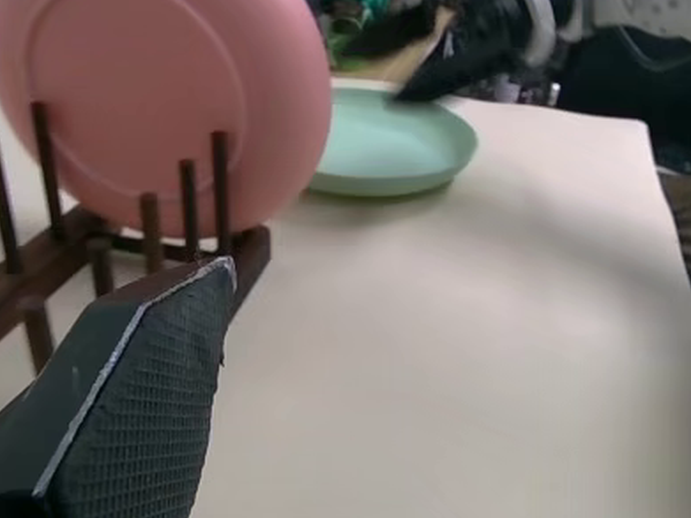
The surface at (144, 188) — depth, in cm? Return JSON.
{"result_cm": 37.0}
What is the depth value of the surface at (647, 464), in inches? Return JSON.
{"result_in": 11.5}
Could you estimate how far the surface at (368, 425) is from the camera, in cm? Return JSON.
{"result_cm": 30.6}
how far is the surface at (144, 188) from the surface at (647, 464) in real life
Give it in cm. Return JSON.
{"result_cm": 27.6}
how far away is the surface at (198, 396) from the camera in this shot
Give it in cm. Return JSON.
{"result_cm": 9.1}
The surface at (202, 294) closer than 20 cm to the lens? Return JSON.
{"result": true}
